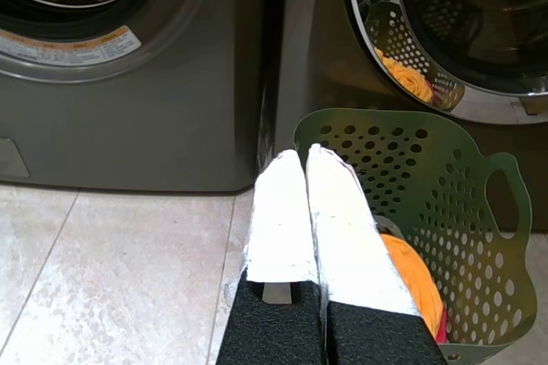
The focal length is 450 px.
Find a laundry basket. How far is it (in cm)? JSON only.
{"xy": [418, 161], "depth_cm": 77.0}
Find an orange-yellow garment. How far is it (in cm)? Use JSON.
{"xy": [411, 266], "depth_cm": 72.8}
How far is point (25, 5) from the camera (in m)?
0.77
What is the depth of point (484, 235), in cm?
62.6
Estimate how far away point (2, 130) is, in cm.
83.3
